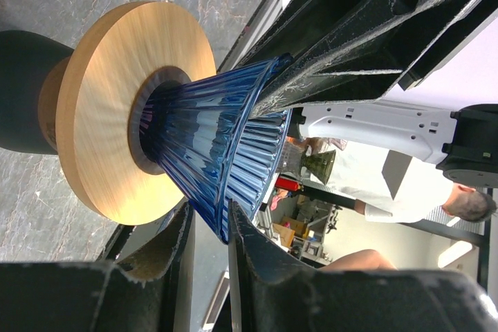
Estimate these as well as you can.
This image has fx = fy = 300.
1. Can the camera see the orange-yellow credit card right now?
no
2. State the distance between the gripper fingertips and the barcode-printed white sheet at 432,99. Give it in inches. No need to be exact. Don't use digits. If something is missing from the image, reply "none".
none
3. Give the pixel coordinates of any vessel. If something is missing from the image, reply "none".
0,90
